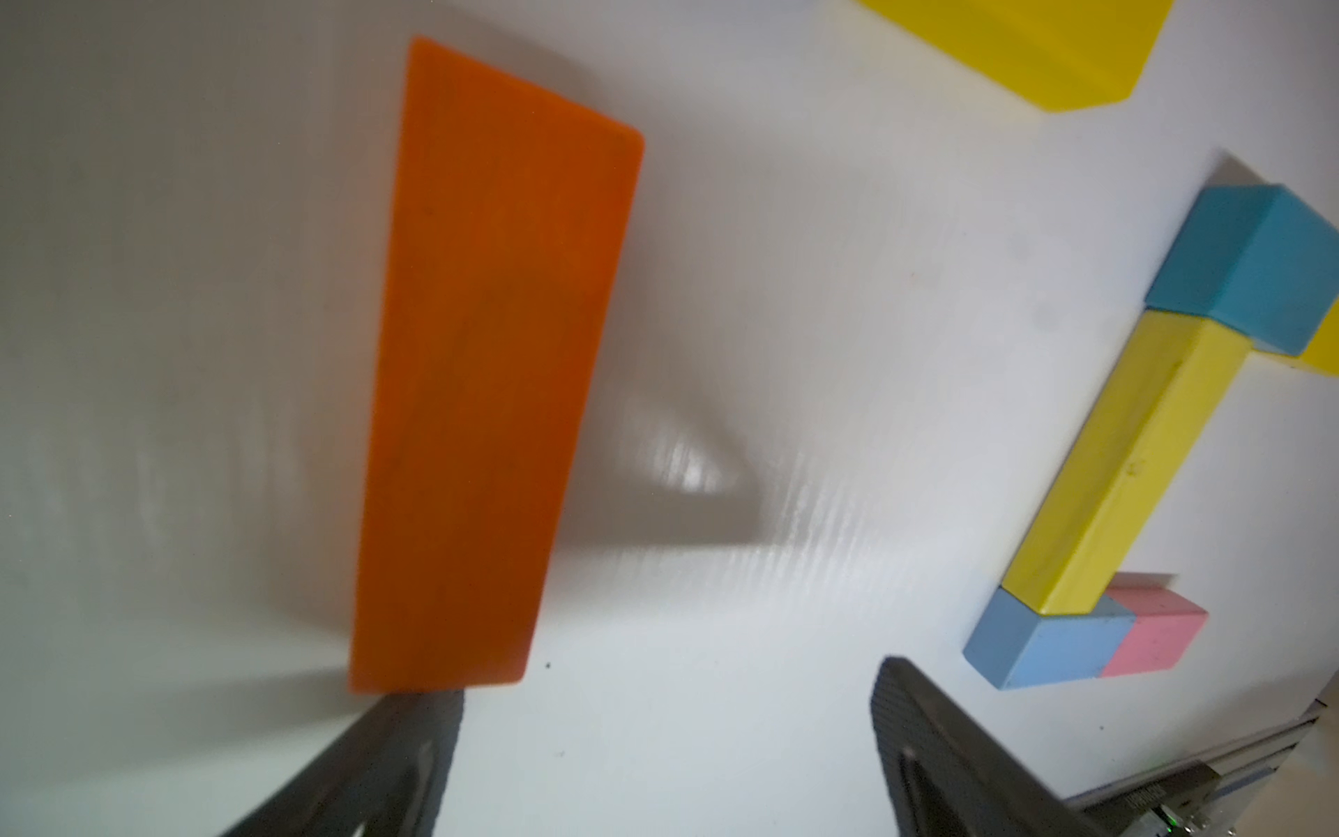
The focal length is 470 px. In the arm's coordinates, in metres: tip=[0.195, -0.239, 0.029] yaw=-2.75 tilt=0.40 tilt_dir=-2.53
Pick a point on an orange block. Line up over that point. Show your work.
Orange block: pixel (518, 169)
Spot straight below the gripper: (642, 621)
Gap right in the picture ≈ -0.019 m
Gap up in the picture ≈ 0.088 m
Picture right, in the arm's axes = (cos(yaw), sin(yaw)) = (cos(-2.75), sin(-2.75)) = (-0.924, -0.382)
Picture up, in the arm's axes = (-sin(yaw), cos(yaw)) = (0.382, -0.924)
Move = gap right × picture right + gap up × picture up = -0.019 × (-0.924, -0.382) + 0.088 × (0.382, -0.924) = (0.051, -0.074) m
Target = tip + move = (0.195, -0.239) + (0.051, -0.074) = (0.246, -0.313) m
Distance to move = √(0.051² + (-0.074)²) = 0.090 m
Lined up already (within 0.02 m)? 0.090 ≥ 0.02, so no
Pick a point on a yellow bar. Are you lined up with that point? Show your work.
Yellow bar: pixel (1183, 356)
Spot straight below the gripper: (642, 621)
Gap right in the picture ≈ 0.145 m
Gap up in the picture ≈ 0.049 m
Picture right, in the arm's axes = (cos(yaw), sin(yaw)) = (cos(-2.75), sin(-2.75)) = (-0.924, -0.382)
Picture up, in the arm's axes = (-sin(yaw), cos(yaw)) = (0.382, -0.924)
Move = gap right × picture right + gap up × picture up = 0.145 × (-0.924, -0.382) + 0.049 × (0.382, -0.924) = (-0.115, -0.101) m
Target = tip + move = (0.195, -0.239) + (-0.115, -0.101) = (0.080, -0.340) m
Distance to move = √((-0.115)² + (-0.101)²) = 0.153 m
Lined up (within 0.02 m)? 0.153 ≥ 0.02, so no
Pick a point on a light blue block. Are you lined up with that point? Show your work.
Light blue block: pixel (1025, 649)
Spot straight below the gripper: (642, 621)
Gap right in the picture ≈ 0.123 m
Gap up in the picture ≈ -0.039 m
Picture right, in the arm's axes = (cos(yaw), sin(yaw)) = (cos(-2.75), sin(-2.75)) = (-0.924, -0.382)
Picture up, in the arm's axes = (-sin(yaw), cos(yaw)) = (0.382, -0.924)
Move = gap right × picture right + gap up × picture up = 0.123 × (-0.924, -0.382) + (-0.039) × (0.382, -0.924) = (-0.129, -0.011) m
Target = tip + move = (0.195, -0.239) + (-0.129, -0.011) = (0.066, -0.250) m
Distance to move = √((-0.129)² + (-0.011)²) = 0.129 m
Lined up (within 0.02 m)? 0.129 ≥ 0.02, so no
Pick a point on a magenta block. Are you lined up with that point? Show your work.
Magenta block: pixel (1169, 617)
Spot straight below the gripper: (642, 621)
Gap right in the picture ≈ 0.204 m
Gap up in the picture ≈ -0.053 m
Picture right, in the arm's axes = (cos(yaw), sin(yaw)) = (cos(-2.75), sin(-2.75)) = (-0.924, -0.382)
Picture up, in the arm's axes = (-sin(yaw), cos(yaw)) = (0.382, -0.924)
Move = gap right × picture right + gap up × picture up = 0.204 × (-0.924, -0.382) + (-0.053) × (0.382, -0.924) = (-0.209, -0.029) m
Target = tip + move = (0.195, -0.239) + (-0.209, -0.029) = (-0.014, -0.268) m
Distance to move = √((-0.209)² + (-0.029)²) = 0.211 m
Lined up (within 0.02 m)? 0.211 ≥ 0.02, so no
